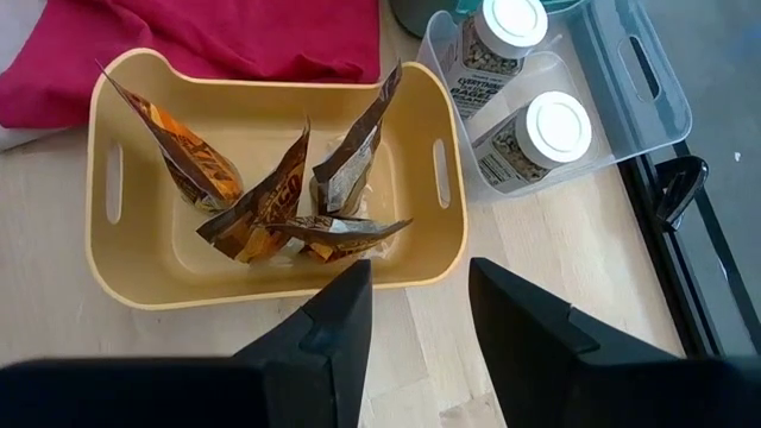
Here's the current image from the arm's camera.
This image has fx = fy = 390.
Given the gripper's current pointing direction, how far ahead of the fingertips is the yellow bin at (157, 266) (inches)? Digits only. 4.9
Does the yellow bin lie on the left-hand or right-hand side of the gripper? left
What's the distance to the brown foil spice packet at (233, 231) from the camera position (inches)? Digits only. 6.9
what sideways move puts the gripper in line with the brown foil spice packet at (233, 231) (inches)? left by 3.0
